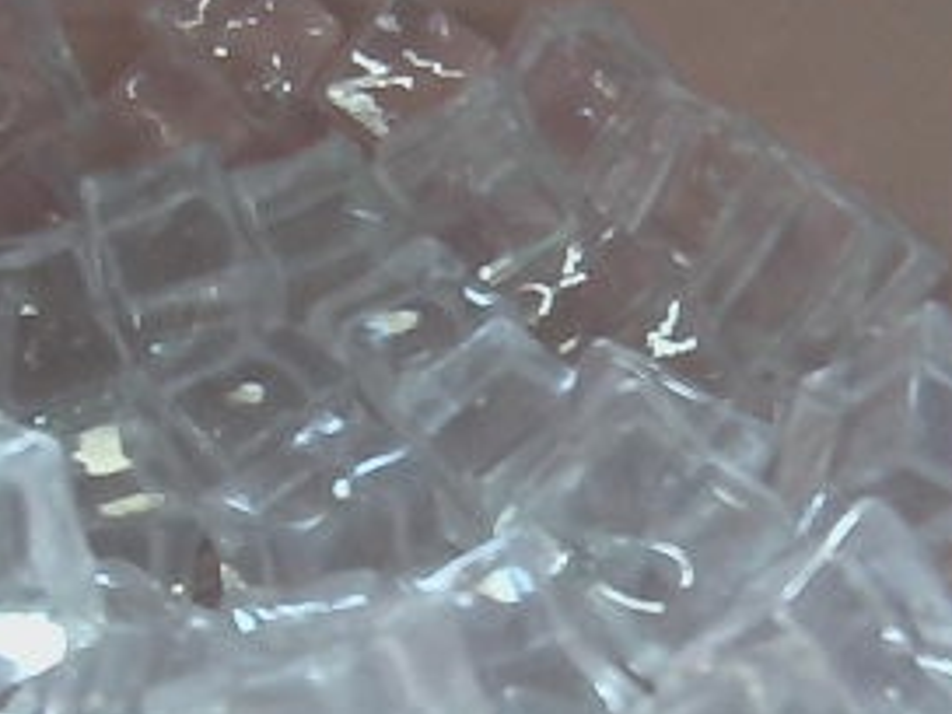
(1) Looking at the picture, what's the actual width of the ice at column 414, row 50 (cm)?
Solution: ~1.5 cm
